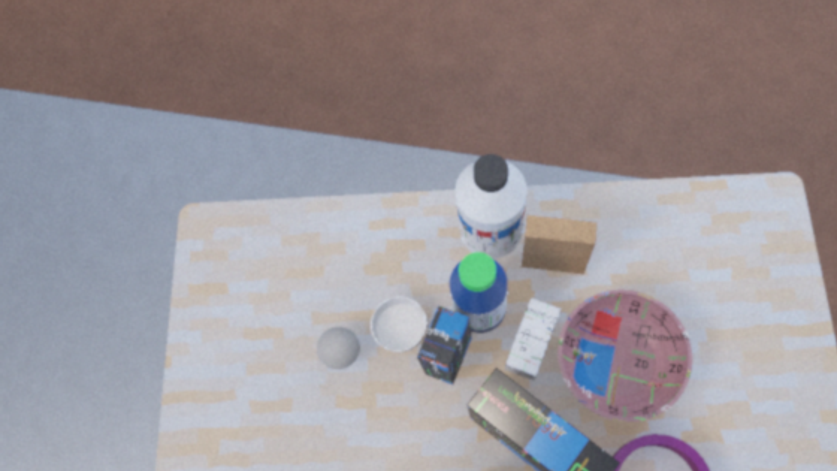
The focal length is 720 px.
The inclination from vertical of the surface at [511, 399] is 90 deg.
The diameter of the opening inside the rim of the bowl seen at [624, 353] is 11.3 cm.
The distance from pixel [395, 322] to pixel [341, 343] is 6.2 cm.
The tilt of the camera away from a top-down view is 22 deg.
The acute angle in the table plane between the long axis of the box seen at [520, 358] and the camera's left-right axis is 67 deg.
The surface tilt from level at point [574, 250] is 90 deg.
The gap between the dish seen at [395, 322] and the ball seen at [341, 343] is 1.4 cm.
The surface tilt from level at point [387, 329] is 0 deg.
